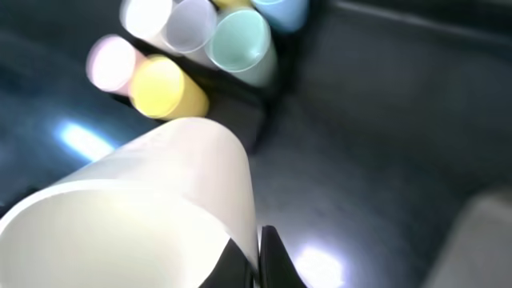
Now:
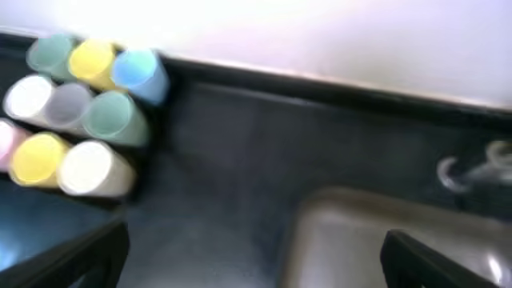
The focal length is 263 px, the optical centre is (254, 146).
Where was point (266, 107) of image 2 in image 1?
[451, 46]
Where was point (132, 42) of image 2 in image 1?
out of view
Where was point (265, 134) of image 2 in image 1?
[442, 87]
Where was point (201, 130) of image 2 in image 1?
[344, 71]
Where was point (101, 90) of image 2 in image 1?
[226, 5]
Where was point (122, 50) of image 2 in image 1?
out of view
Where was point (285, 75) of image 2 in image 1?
out of view
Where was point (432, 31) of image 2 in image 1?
out of view
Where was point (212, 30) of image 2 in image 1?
out of view
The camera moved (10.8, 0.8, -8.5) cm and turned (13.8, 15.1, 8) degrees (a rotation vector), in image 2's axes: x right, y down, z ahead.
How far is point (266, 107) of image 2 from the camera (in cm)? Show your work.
Same point in image 1: (451, 46)
Lens distortion: small
Without the rotation = (451, 46) rotated by (-13.8, -15.1, -8) degrees = (342, 105)
Disparity in x = 342 - 266 = 76 px
Pixels from centre = 342 - 254 = 88 px
Depth = (focal length · move right - pixels from centre · move ahead) / disparity = (263 · 10.8 - 88 · (-8.5)) / 76 = (2840.4 - (-748)) / 76 = 3588.4 / 76 = 47.2 cm
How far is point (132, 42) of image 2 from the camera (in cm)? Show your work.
Same point in image 1: out of view, so can't triangulate
Depth ≈ 47.0 cm
